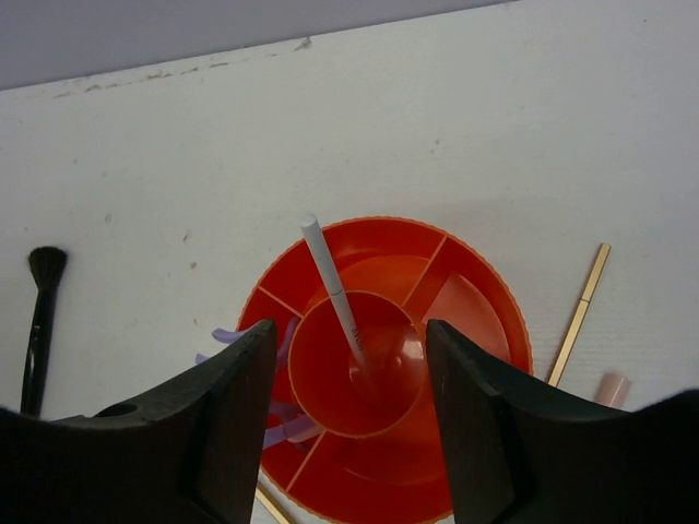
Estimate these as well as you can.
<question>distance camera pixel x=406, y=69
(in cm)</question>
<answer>It's about 34.4 centimeters away.</answer>
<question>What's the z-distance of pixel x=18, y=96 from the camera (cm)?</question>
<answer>It's 45.8 centimeters away.</answer>
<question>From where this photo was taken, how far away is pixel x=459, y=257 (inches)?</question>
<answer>Pixel x=459, y=257 sits about 8.5 inches away.</answer>
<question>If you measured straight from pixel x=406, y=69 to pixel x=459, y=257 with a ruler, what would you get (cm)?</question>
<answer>Estimated: 20.0 centimeters.</answer>
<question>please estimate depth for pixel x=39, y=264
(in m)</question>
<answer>Roughly 0.381 meters.</answer>
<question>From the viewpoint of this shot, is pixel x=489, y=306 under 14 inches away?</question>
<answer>yes</answer>
